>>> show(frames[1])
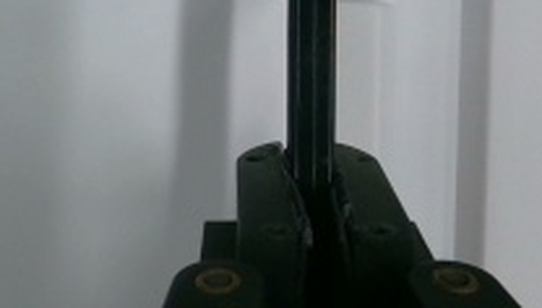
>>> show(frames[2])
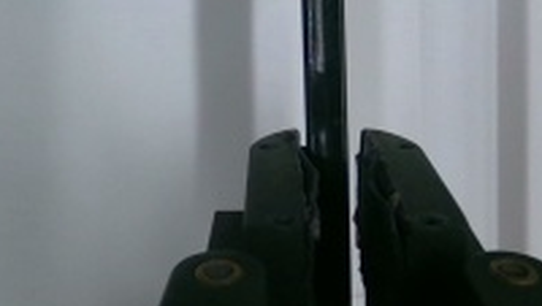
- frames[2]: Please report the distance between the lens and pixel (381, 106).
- Estimated at 286 millimeters.
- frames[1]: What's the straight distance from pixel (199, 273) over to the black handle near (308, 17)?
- I get 45 millimeters.
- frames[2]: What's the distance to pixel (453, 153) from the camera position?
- The camera is 303 millimeters from pixel (453, 153).
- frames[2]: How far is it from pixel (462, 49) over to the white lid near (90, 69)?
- Approximately 183 millimeters.
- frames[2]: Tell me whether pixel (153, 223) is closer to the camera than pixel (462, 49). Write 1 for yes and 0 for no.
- 1
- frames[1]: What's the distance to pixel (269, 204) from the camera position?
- 89 millimeters.
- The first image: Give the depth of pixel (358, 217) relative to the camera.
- Pixel (358, 217) sits about 83 millimeters away.
